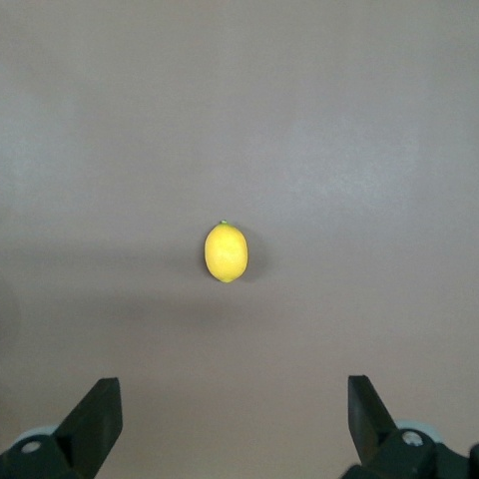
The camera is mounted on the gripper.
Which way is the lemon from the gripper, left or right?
left
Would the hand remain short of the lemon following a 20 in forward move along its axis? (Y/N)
N
